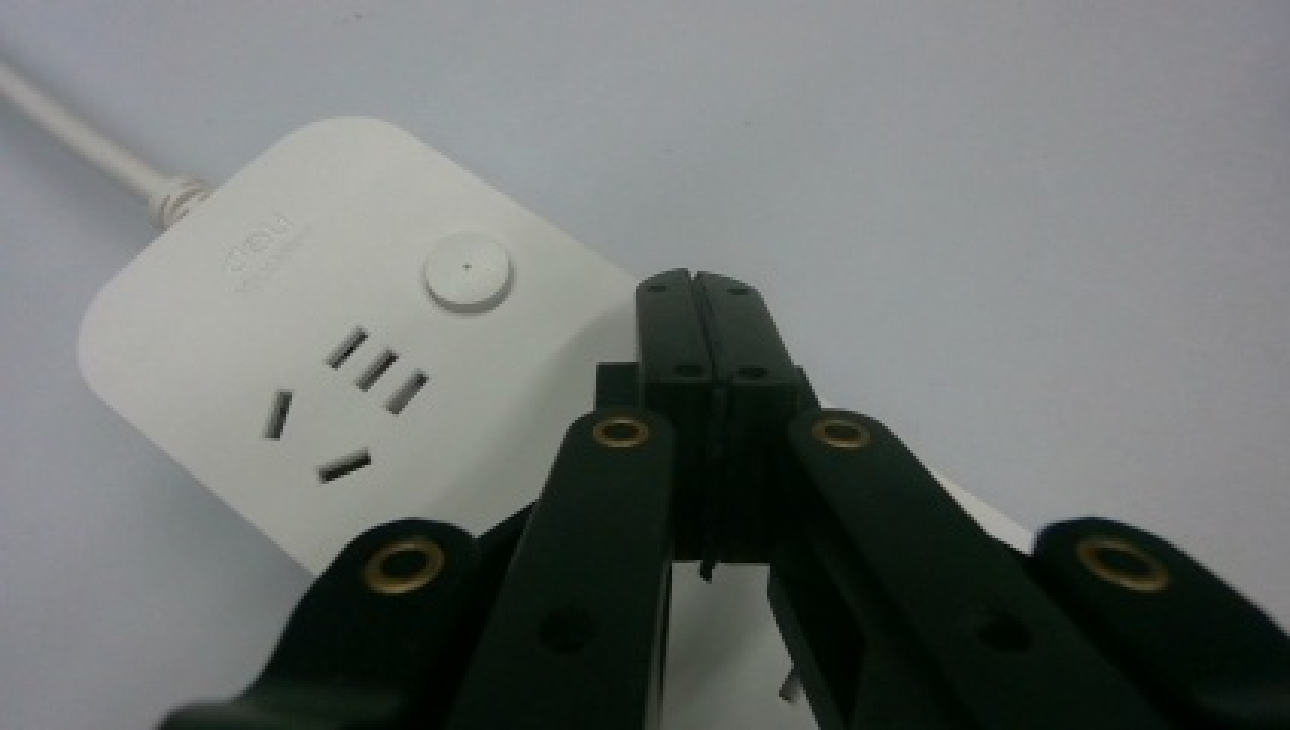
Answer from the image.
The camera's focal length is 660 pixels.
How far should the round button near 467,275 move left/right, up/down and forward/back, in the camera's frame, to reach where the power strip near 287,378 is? 2.7 cm to the left, 1.7 cm down, 0.8 cm back.
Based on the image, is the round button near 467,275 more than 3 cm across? No.
